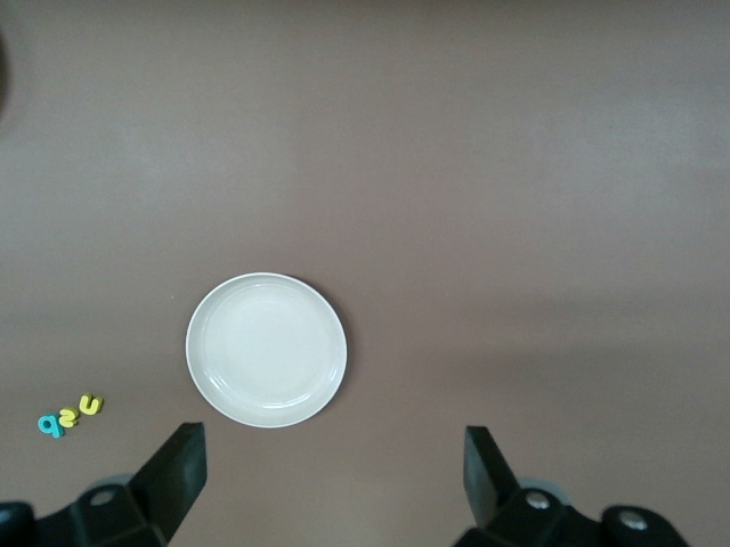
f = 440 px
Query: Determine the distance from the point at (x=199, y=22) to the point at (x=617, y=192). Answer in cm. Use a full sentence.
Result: The Euclidean distance from the point at (x=199, y=22) to the point at (x=617, y=192) measures 53.8 centimetres.
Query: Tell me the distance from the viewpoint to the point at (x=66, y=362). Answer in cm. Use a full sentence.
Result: Relative to the camera, the point at (x=66, y=362) sits at a depth of 57.4 centimetres.
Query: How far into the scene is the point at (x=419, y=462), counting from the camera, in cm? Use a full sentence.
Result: The distance between the lens and the point at (x=419, y=462) is 58.9 centimetres.
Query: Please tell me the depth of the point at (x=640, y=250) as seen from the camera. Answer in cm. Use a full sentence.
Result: The range from the camera to the point at (x=640, y=250) is 54.4 centimetres.
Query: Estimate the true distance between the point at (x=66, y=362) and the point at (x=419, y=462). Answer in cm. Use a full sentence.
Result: The distance from the point at (x=66, y=362) to the point at (x=419, y=462) is 48.4 centimetres.
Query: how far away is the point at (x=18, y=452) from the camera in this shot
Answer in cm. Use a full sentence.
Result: The camera is separated from the point at (x=18, y=452) by 59.4 centimetres.
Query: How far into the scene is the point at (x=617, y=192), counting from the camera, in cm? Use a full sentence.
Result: From where the picture was taken, the point at (x=617, y=192) is about 53.4 centimetres away.
